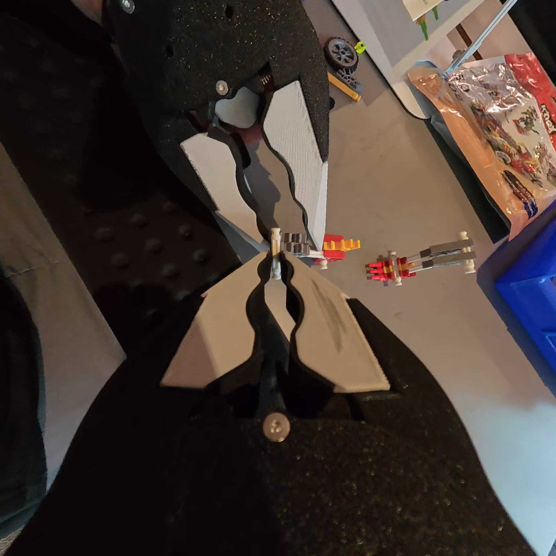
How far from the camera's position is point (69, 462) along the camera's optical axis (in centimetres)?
4.9

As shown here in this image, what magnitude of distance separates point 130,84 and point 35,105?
0.11 metres

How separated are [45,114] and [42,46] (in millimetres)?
56

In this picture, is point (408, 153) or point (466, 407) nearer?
point (466, 407)

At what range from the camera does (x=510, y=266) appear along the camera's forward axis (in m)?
0.30

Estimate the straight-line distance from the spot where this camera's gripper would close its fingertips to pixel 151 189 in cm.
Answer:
10.9

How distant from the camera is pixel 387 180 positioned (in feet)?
0.88

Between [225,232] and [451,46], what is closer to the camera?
[225,232]

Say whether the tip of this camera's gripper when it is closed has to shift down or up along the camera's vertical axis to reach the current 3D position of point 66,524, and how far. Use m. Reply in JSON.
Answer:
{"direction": "down", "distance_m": 0.056}

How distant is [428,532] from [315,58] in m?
0.16

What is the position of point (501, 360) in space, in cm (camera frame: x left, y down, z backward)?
(-25.2, 9.3, -26.2)

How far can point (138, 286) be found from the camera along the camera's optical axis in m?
0.16

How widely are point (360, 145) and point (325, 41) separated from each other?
0.14 m

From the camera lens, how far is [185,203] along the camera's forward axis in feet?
0.58

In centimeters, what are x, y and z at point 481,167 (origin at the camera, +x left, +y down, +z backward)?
(-24.9, -13.5, -28.5)

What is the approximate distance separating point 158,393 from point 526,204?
1.431 feet

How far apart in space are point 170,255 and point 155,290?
27 mm

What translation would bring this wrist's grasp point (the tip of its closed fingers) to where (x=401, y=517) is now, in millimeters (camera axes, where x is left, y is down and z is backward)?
(-20, 56, 113)

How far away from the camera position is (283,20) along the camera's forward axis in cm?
10.0

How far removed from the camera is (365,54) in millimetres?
301

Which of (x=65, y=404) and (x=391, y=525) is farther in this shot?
(x=65, y=404)

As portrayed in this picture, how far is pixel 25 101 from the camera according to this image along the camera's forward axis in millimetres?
161

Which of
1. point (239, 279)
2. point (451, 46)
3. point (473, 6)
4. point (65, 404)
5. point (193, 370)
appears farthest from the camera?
point (451, 46)

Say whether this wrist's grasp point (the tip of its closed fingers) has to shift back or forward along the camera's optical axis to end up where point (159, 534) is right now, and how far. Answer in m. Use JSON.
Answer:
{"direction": "back", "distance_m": 0.115}

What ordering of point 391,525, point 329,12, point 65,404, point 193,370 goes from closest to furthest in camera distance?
point 391,525 < point 193,370 < point 65,404 < point 329,12

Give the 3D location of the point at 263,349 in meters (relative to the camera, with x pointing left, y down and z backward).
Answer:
(0.011, 0.053, -0.172)

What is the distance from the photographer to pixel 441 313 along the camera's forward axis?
25.2 cm
